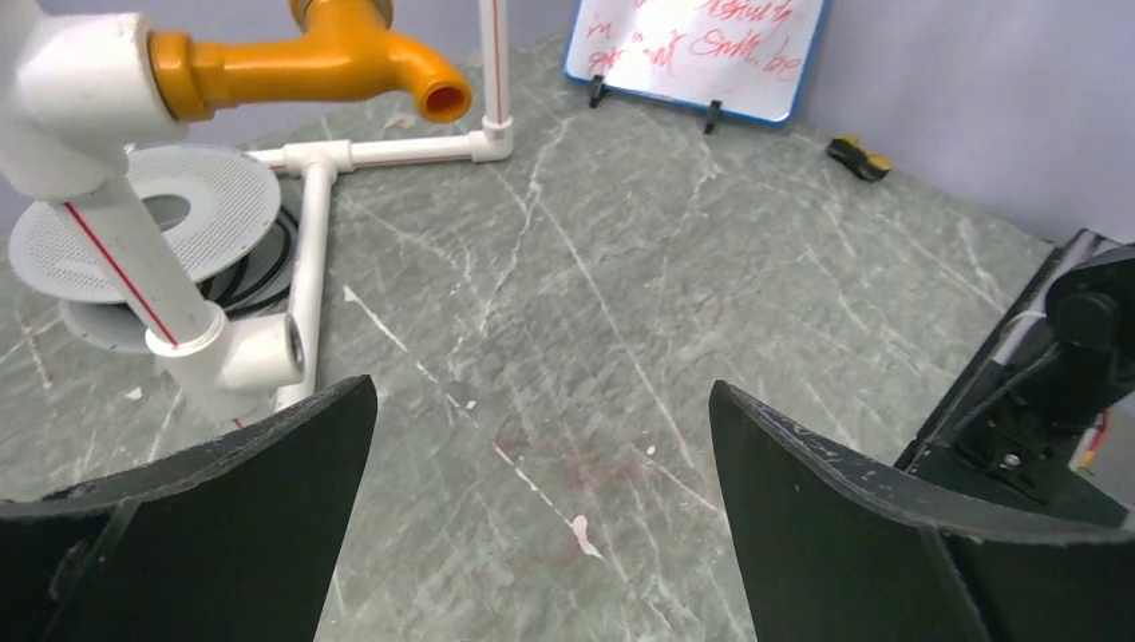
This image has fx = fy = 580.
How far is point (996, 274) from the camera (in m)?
0.583
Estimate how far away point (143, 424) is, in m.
0.427
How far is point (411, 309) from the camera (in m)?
0.513
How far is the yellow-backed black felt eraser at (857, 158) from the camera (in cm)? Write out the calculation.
Physical size ≈ 7.3 cm
Edge pixels: (832, 141), (884, 176)
Size in pixels = sqrt((884 - 832)^2 + (176 - 141)^2) = 63 px
Distance from the camera = focal length * physical size / size in pixels = 580 * 7.3 / 63 = 67.2 cm
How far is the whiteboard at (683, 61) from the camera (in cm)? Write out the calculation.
Physical size ≈ 29.8 cm
Edge pixels: (565, 61), (806, 61)
Size in pixels = 806 - 565 = 241 px
Distance from the camera = focal length * physical size / size in pixels = 580 * 29.8 / 241 = 71.7 cm
